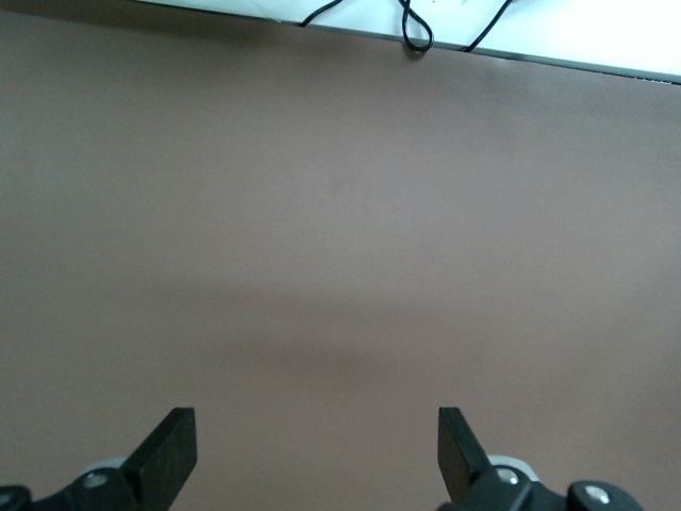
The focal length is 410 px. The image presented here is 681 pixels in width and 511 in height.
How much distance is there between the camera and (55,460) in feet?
1.851

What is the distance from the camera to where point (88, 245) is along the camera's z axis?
554mm

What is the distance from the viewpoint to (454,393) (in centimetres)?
57.3

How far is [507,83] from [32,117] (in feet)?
2.099

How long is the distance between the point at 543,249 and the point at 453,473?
0.509m

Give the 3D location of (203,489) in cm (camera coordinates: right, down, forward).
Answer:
(-19.5, 31.9, 57.0)

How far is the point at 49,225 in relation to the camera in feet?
1.808

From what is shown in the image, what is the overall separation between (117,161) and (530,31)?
0.587 meters

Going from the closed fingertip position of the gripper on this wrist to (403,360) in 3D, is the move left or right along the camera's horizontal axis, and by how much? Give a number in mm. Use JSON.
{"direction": "right", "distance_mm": 93}

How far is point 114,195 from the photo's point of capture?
552 millimetres

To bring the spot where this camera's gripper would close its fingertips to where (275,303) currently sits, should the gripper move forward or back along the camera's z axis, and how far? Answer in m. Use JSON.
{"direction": "forward", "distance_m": 0.398}

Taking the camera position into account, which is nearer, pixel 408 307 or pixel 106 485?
pixel 106 485

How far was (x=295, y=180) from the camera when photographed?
0.557 m

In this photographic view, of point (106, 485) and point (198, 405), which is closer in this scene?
point (106, 485)

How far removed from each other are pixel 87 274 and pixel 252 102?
32.2 centimetres

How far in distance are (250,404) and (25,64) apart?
0.543 meters

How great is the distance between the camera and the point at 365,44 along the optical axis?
21.75 inches

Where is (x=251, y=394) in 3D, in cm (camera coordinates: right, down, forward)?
(-12.7, 18.5, 56.7)

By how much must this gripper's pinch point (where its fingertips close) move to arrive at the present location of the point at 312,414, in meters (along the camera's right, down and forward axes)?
(-0.033, 0.151, 0.405)

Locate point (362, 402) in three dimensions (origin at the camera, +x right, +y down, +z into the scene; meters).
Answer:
(0.026, 0.198, 0.571)

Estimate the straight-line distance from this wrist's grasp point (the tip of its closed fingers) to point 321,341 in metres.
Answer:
0.405

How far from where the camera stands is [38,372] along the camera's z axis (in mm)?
559

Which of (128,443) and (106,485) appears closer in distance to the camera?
(106,485)

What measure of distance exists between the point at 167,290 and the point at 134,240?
81 mm

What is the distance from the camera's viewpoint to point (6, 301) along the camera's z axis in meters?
0.554
